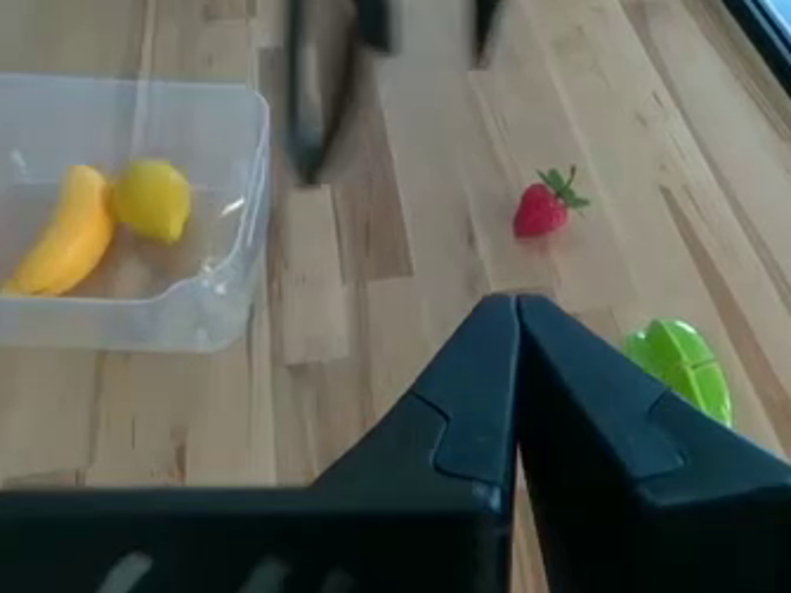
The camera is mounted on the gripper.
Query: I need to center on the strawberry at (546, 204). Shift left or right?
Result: From what I can see, right.
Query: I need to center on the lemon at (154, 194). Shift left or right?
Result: From what I can see, left.
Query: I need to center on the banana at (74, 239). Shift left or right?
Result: From what I can see, left.
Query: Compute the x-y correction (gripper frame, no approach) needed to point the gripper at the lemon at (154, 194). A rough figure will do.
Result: The sideways and vertical offset from the gripper's axis to the lemon at (154, 194) is 0.18 m to the left and 0.10 m down.
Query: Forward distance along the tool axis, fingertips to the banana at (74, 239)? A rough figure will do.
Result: The banana at (74, 239): 0.30 m.
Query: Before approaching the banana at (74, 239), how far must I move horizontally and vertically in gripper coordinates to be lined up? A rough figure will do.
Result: To line the gripper up with the banana at (74, 239) in its own frame, it should move 0.22 m to the left and 0.12 m down.
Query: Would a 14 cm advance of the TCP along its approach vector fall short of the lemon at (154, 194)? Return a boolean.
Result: true
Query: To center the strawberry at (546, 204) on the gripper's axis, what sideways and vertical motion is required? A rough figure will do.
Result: You'd move 0.05 m to the right and 0.12 m down.
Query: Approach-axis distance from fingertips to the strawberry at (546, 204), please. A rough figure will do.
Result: 0.36 m along the approach axis.
